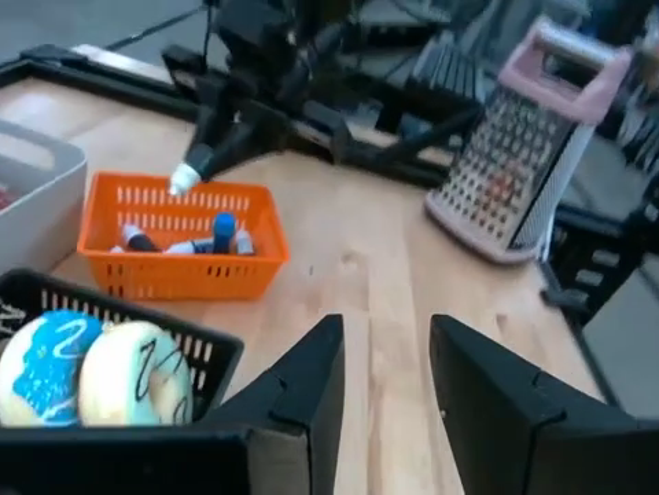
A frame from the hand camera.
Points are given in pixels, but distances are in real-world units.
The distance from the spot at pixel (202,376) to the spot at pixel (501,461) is 26.2 cm.
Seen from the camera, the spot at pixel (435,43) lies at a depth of 112.4 cm.
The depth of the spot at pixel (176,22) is 384.7 cm.
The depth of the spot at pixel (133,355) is 23.9 cm.
